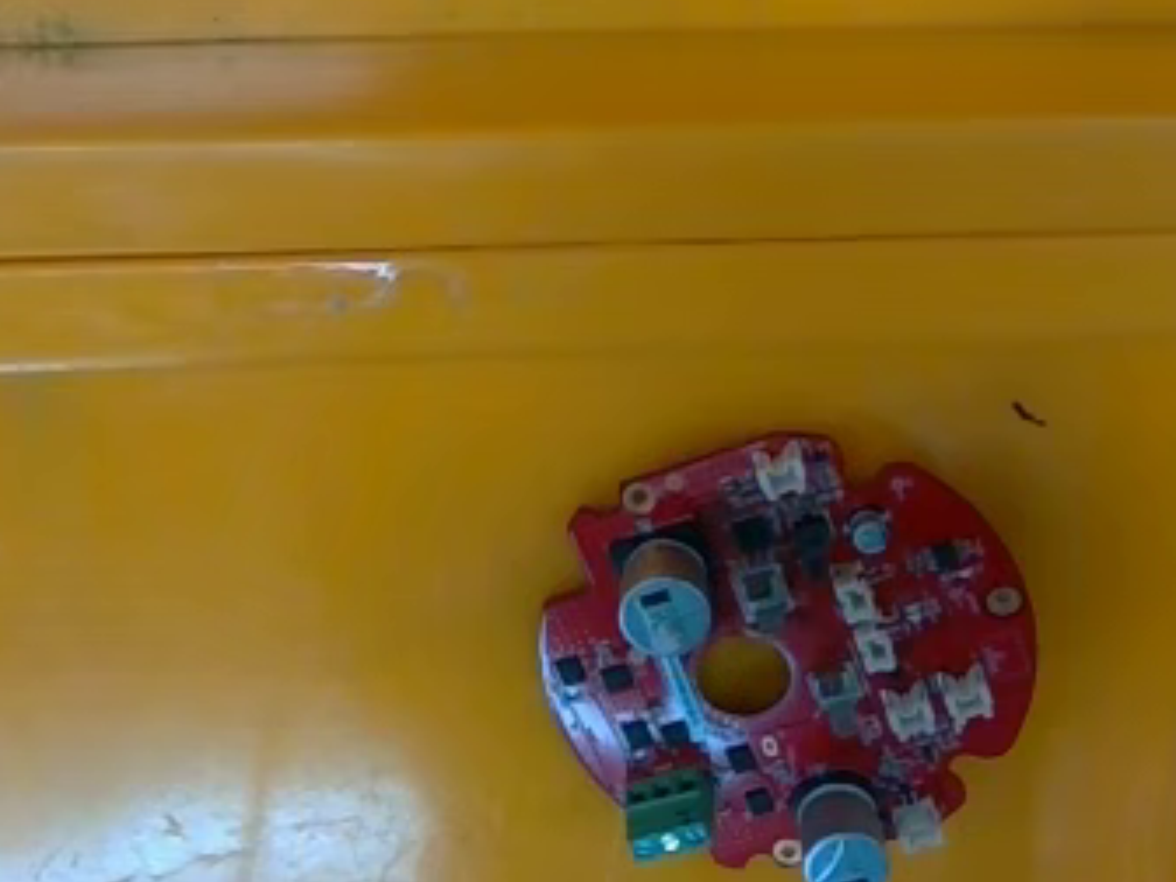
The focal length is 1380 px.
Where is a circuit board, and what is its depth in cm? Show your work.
Pixel: (789, 652)
Edge pixels: (546, 607), (1028, 716)
Size in the image = sqrt((1028 - 546)^2 + (716 - 607)^2) = 494 px
Actual size: about 9.3 cm
Depth = focal length * actual size / size in the image = 1380 * 9.3 / 494 = 26.0 cm
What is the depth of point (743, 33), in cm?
23.3
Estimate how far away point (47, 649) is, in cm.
25.9
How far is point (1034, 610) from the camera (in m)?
0.266
